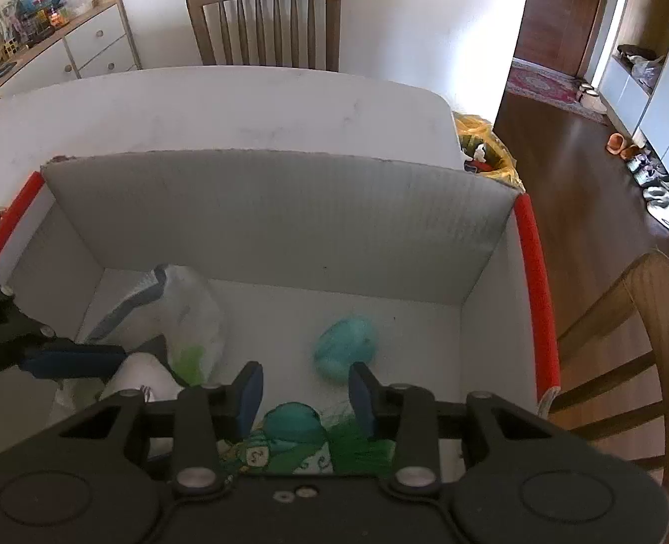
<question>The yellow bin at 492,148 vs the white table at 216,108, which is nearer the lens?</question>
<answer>Comparing the yellow bin at 492,148 with the white table at 216,108, the nearer to the camera is the white table.</answer>
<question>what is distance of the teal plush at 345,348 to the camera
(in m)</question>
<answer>The depth of the teal plush at 345,348 is 0.208 metres.</answer>
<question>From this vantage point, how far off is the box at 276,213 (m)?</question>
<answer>The camera's distance to the box at 276,213 comes out to 0.199 metres.</answer>
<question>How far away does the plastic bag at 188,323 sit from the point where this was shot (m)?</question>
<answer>The plastic bag at 188,323 has a depth from the camera of 0.194 metres.</answer>
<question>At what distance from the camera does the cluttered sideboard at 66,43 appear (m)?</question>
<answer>The estimated depth of the cluttered sideboard at 66,43 from the camera is 0.708 metres.</answer>
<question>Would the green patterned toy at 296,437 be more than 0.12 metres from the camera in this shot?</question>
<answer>yes</answer>
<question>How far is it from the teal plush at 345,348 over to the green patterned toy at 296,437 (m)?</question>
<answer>The distance from the teal plush at 345,348 to the green patterned toy at 296,437 is 0.065 metres.</answer>
